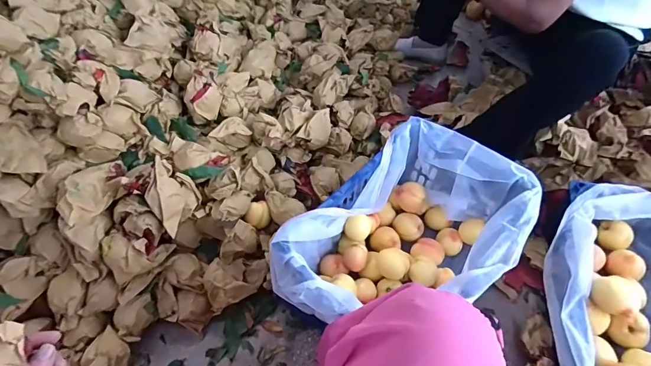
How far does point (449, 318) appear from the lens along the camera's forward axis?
0.335 meters

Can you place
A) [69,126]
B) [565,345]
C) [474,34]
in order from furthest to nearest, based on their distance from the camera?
1. [474,34]
2. [69,126]
3. [565,345]

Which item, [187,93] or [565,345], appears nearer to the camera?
[565,345]

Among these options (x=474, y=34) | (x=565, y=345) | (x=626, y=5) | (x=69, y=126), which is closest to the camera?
(x=565, y=345)

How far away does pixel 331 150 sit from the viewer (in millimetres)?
1020

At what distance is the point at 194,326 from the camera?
800 millimetres

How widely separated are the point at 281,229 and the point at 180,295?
1.019 ft

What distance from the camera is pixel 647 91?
1186mm

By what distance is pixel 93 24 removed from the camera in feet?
2.665

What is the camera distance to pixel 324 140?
97.2 centimetres

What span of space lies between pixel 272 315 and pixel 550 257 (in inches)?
24.38

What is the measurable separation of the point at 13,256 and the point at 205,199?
406mm

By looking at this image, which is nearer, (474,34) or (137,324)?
(137,324)

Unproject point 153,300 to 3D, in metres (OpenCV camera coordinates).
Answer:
(-0.360, 0.245, 0.774)

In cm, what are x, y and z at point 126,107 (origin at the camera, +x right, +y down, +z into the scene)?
(-44.1, -16.7, 81.9)

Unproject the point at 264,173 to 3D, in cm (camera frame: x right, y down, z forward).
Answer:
(-14.9, -2.4, 90.8)

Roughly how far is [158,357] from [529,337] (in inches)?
30.66

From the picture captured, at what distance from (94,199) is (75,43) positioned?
0.327 m

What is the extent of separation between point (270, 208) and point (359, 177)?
0.227 m

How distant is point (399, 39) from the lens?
52.84 inches

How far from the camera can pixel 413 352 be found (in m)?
0.323

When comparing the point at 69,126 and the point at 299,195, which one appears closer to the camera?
the point at 69,126

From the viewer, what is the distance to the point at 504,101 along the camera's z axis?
0.901 m
